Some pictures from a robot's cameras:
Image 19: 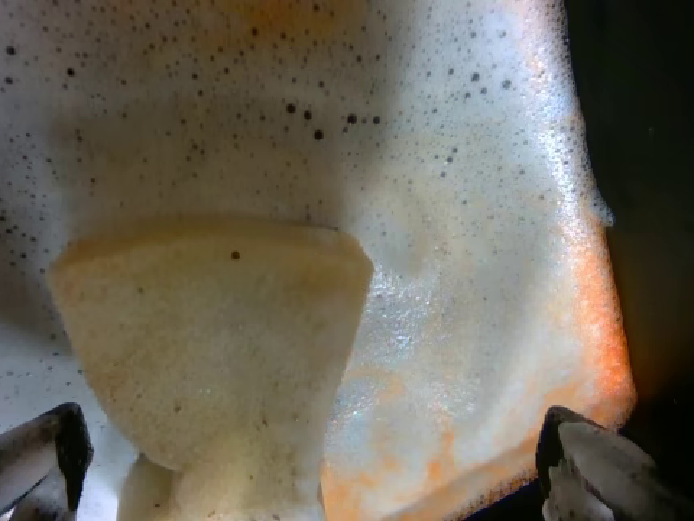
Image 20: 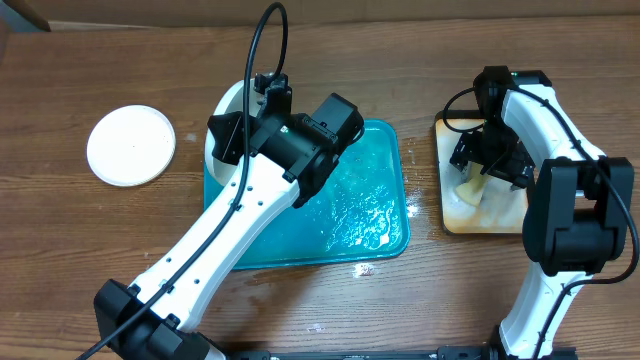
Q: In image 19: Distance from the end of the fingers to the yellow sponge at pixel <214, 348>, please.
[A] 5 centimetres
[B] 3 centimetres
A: [B]
